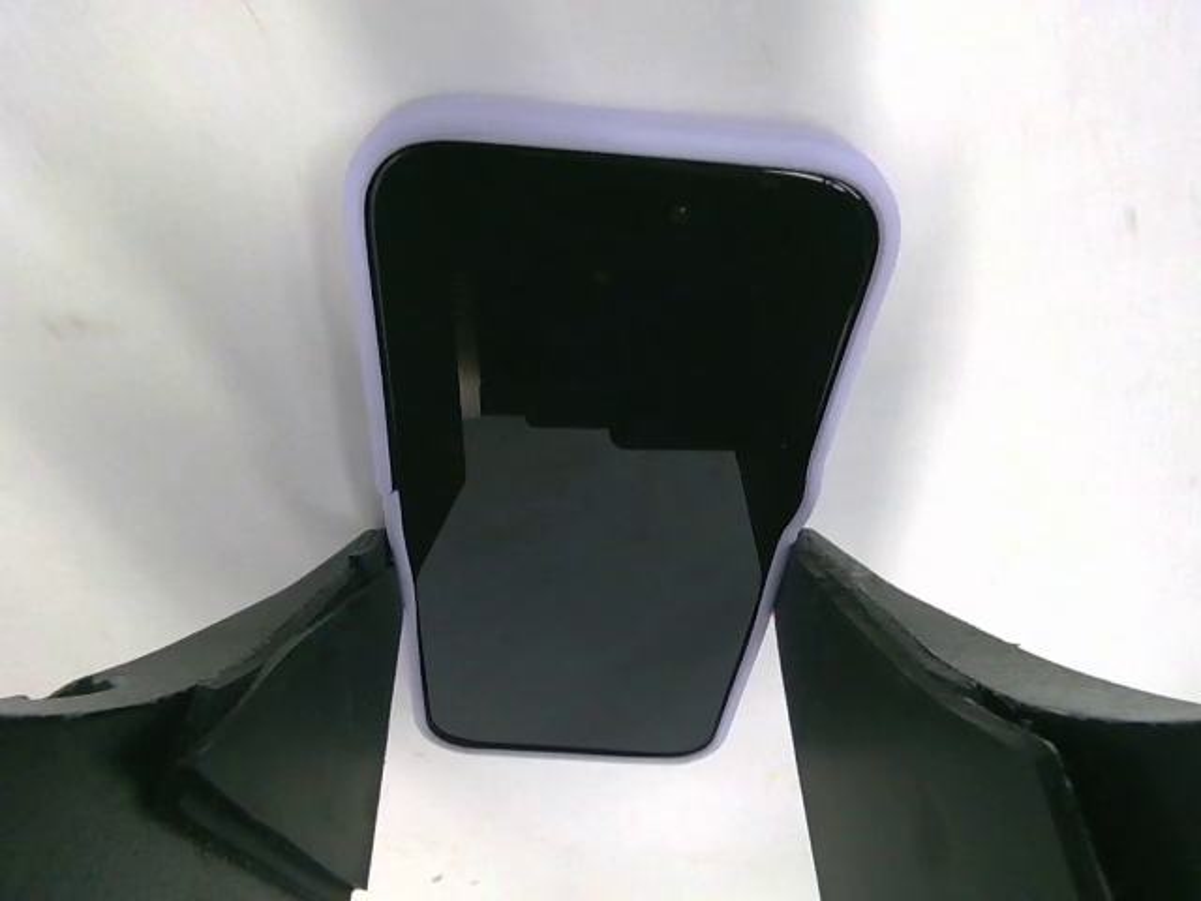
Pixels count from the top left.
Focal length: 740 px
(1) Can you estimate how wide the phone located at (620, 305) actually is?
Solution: 73 millimeters
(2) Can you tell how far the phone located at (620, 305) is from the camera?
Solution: 103 millimeters
